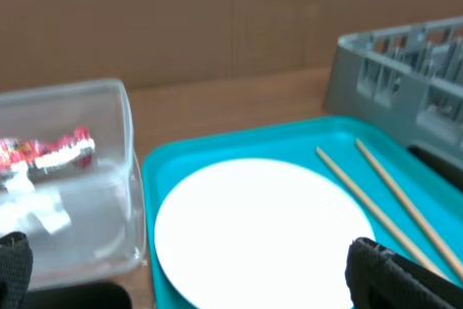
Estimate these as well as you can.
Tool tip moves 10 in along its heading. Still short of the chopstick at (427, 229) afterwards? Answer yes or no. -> no
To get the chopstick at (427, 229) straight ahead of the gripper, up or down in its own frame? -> down
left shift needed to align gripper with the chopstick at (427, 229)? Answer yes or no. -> no
